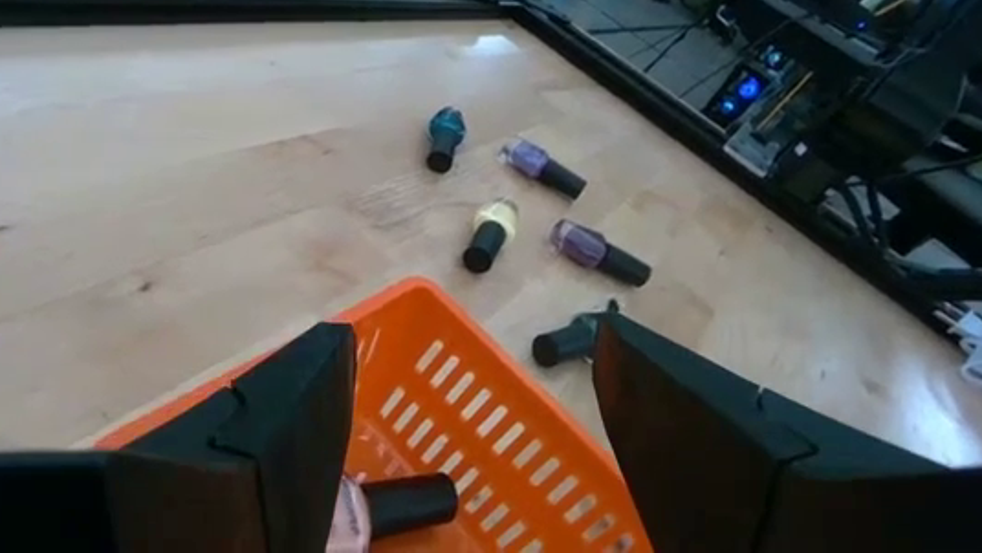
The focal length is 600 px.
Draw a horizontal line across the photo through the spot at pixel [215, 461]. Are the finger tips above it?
Yes.
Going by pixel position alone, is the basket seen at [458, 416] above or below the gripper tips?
In the camera image, the basket seen at [458, 416] is below the gripper tips.
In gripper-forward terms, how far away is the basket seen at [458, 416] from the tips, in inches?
About 2.5 in along the axis.
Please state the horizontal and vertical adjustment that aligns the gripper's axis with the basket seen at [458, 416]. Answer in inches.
Go 0.1 in right and 2.6 in down.
